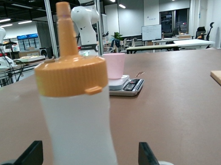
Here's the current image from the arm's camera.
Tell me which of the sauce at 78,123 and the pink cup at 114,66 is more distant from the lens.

the pink cup

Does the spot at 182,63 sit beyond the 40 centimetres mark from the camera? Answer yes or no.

yes

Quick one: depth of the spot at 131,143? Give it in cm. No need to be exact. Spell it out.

twenty-seven centimetres

